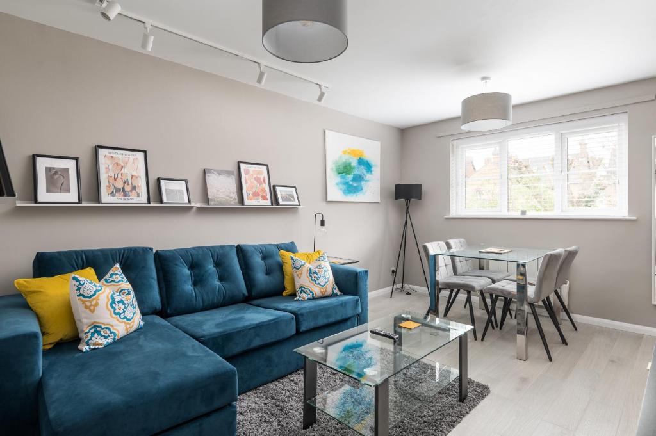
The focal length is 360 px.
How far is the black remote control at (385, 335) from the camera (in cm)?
226.0
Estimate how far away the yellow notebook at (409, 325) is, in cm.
247.7
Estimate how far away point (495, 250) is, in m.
3.60
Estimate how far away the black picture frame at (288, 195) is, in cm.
385.2
